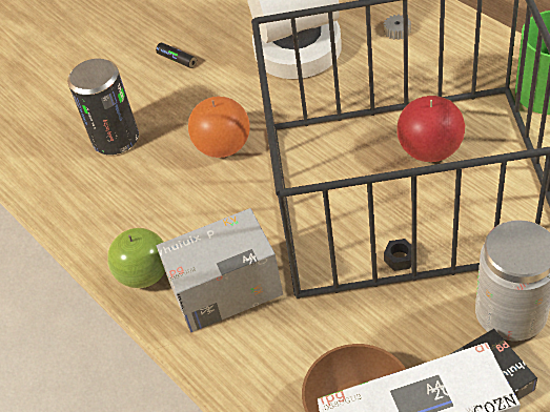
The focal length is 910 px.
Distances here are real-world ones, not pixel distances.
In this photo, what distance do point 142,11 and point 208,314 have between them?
0.60 m

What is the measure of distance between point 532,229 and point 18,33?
887 mm

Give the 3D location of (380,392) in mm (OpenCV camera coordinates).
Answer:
(87, 154, 752)

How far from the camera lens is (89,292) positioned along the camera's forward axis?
111.6cm

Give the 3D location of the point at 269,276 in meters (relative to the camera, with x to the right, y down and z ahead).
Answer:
(-0.006, 0.080, 1.025)

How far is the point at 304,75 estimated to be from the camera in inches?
50.46

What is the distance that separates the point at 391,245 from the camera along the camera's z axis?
42.00 inches

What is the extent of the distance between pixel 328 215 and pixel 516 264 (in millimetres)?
194

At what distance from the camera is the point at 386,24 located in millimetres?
1320

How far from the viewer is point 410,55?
1295mm

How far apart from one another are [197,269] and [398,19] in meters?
0.54

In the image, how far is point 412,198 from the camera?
0.94 meters

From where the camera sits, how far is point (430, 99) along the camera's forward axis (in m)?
1.13

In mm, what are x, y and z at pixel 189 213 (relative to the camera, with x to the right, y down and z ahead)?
(-108, 10, 1156)

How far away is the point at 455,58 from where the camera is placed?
128.0 centimetres

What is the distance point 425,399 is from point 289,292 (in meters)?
0.34

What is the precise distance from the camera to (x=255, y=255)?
1000 millimetres
